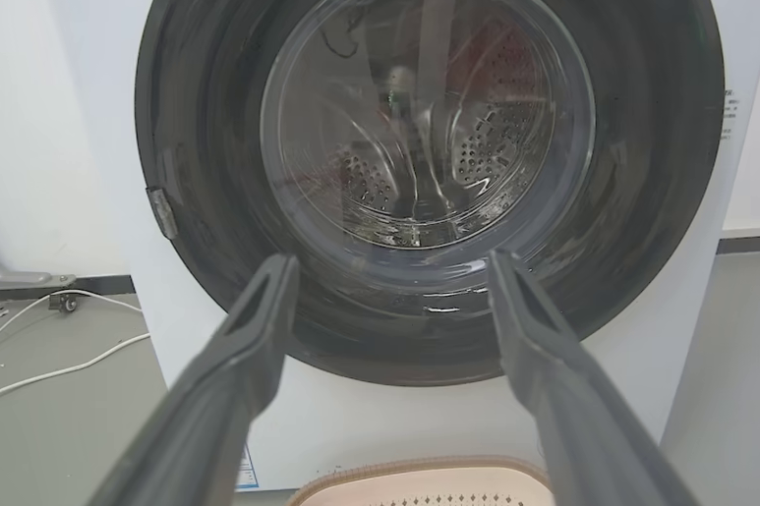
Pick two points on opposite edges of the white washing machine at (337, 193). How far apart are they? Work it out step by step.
Physical span ≈ 59.2 cm
Edge pixels: (107, 193), (729, 193)
Apparent span = 729 − 107 = 622 px
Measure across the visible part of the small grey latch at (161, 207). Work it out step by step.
Physical span ≈ 4.6 cm
Edge pixels: (155, 189), (172, 239)
Apparent span = √((172 − 155)² + (239 − 189)²) = 53 px
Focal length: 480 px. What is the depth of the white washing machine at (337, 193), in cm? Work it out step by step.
Depth = focal length × physical span / apparent span = 480 × 59.2 / 622 = 45.7 cm
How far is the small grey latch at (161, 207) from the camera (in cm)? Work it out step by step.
Depth = focal length × physical span / apparent span = 480 × 4.6 / 53 = 41.7 cm
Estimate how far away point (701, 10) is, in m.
0.352
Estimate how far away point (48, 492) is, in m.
0.676
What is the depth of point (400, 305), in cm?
48.4
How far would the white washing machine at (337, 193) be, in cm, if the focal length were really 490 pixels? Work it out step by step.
Depth = focal length × physical span / apparent span = 490 × 59.2 / 622 = 46.6 cm
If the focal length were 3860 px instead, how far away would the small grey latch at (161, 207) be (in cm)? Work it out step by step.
Depth = focal length × physical span / apparent span = 3860 × 4.6 / 53 = 335.0 cm
